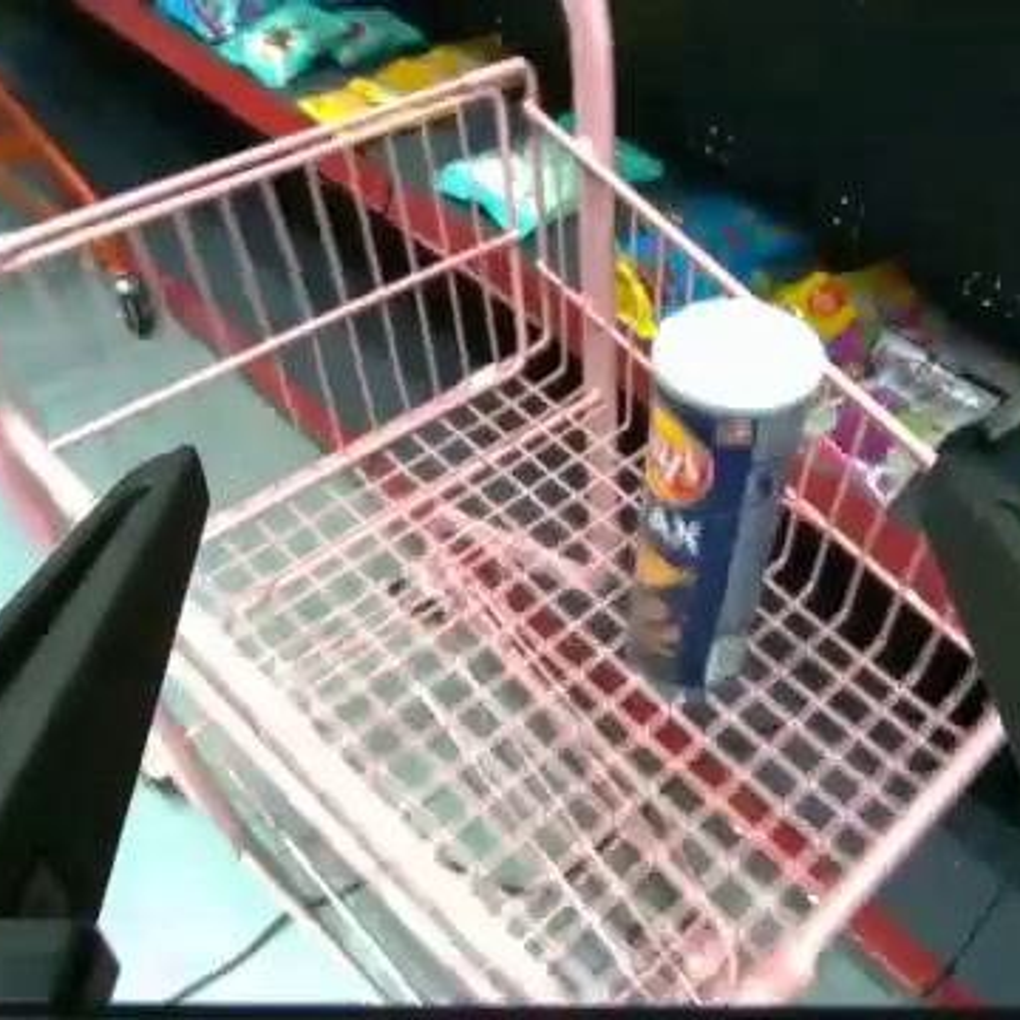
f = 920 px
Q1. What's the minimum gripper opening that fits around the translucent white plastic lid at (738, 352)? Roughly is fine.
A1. 0.07 m

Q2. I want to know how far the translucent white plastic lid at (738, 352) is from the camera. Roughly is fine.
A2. 0.36 m

